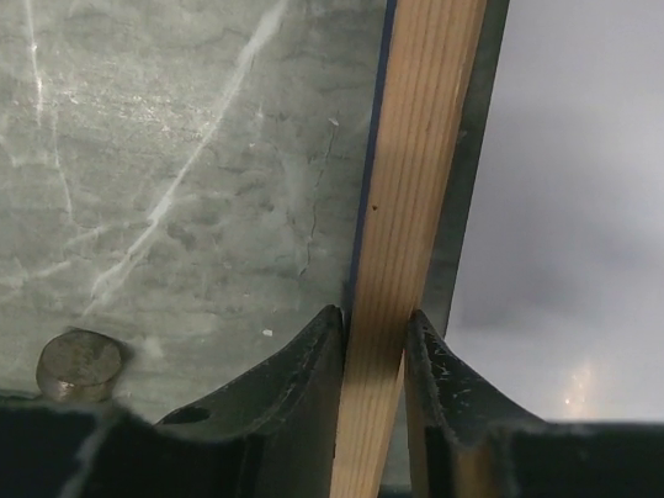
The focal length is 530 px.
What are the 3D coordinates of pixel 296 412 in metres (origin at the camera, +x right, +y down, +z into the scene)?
(-0.005, 0.024, 0.079)

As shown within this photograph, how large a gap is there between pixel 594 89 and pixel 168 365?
144mm

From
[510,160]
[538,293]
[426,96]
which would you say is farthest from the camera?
[538,293]

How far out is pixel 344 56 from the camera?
122mm

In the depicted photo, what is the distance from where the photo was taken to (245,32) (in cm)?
11.9

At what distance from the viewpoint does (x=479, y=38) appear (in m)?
0.119

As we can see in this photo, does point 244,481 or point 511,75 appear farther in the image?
point 511,75

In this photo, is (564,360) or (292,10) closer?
(292,10)

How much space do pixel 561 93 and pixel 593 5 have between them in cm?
2.0

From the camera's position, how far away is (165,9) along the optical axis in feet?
0.384

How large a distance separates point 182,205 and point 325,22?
5.8cm

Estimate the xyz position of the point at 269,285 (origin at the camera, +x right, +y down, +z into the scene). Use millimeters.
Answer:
(-17, 10, 155)

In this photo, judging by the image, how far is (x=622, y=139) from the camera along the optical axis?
0.131 metres

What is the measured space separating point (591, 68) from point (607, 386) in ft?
0.372

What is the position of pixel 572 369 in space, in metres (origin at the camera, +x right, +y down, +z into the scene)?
(0.082, 0.041, 0.173)

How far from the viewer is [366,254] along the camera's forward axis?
0.412ft

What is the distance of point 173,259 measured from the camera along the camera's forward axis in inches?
5.89

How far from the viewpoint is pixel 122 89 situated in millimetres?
126

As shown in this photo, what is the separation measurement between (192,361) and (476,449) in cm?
14.8

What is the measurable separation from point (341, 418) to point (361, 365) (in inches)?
0.74

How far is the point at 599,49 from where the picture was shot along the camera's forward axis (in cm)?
12.0

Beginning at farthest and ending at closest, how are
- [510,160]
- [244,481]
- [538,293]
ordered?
[538,293] → [510,160] → [244,481]
